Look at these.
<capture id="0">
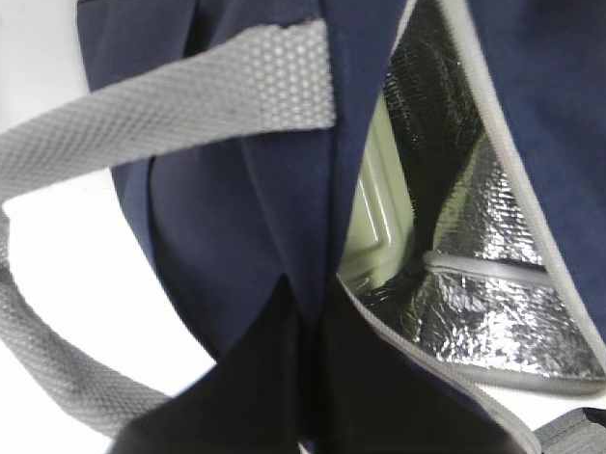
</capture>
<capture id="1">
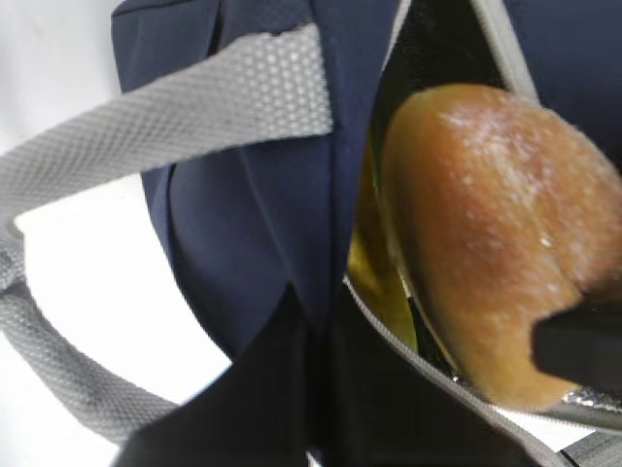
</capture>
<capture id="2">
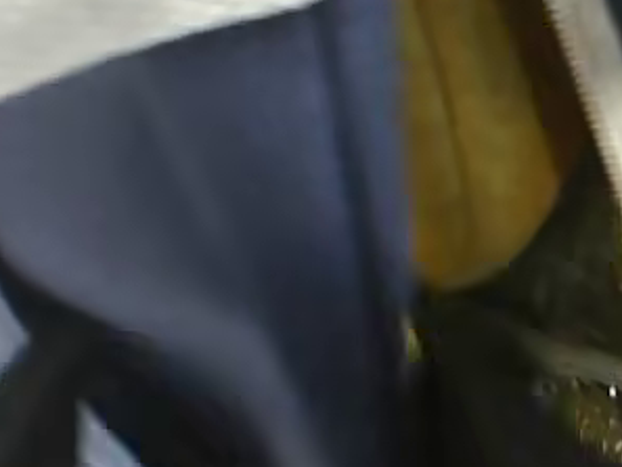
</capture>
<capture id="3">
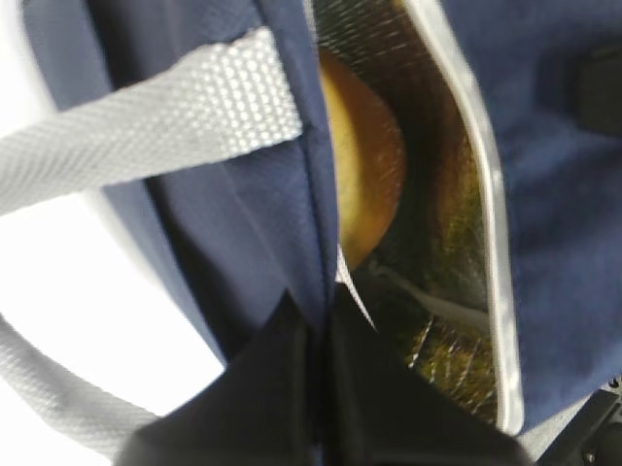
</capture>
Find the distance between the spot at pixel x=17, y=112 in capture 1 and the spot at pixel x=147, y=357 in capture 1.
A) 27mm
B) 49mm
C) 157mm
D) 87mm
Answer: C
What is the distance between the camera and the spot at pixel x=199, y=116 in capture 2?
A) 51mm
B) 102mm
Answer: B
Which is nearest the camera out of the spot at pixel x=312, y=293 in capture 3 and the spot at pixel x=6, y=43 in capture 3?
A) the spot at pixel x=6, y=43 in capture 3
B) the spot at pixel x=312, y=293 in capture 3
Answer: B
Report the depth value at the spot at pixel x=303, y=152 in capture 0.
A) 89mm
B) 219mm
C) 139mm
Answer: A
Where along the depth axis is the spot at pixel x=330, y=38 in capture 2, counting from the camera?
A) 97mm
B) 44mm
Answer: A
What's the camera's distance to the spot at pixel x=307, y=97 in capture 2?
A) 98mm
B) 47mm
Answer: A
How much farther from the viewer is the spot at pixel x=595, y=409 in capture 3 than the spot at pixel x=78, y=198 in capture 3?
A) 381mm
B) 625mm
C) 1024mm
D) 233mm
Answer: D
